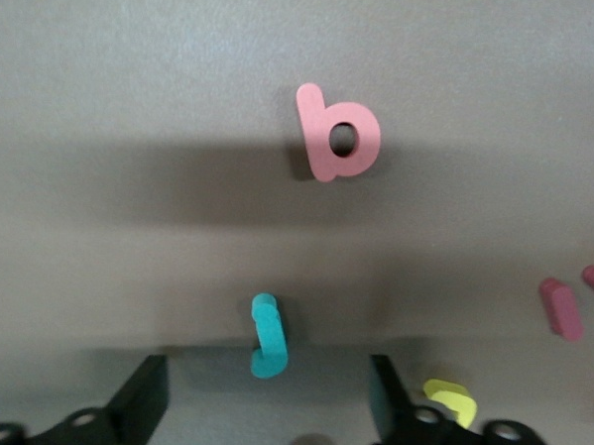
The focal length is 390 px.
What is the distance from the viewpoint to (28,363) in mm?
148

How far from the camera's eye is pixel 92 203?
0.133 metres

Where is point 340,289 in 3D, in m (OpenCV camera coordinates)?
(0.017, 0.027, 0.153)

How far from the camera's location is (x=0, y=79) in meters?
0.119

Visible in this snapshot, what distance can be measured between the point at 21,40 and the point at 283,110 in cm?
8.4

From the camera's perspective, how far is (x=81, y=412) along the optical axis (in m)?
0.107

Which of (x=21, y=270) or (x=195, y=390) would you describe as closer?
(x=21, y=270)

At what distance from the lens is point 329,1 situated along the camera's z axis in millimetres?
122

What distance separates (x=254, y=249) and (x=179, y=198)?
3.3 cm

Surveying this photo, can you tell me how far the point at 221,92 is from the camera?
0.417 feet

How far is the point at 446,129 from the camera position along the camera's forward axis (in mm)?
138

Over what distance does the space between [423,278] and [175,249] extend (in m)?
0.098

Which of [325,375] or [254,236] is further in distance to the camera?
[325,375]

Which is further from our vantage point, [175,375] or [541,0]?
[175,375]

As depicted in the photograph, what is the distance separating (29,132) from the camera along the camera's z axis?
0.408 feet

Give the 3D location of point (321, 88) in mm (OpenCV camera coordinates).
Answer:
(8, -45, 130)

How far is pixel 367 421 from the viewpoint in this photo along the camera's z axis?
0.173 metres

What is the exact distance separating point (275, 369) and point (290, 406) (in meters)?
0.028

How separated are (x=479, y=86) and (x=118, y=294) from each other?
0.498 ft

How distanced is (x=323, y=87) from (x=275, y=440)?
0.150 meters

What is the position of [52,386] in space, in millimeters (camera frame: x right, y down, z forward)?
(-98, 66, 152)
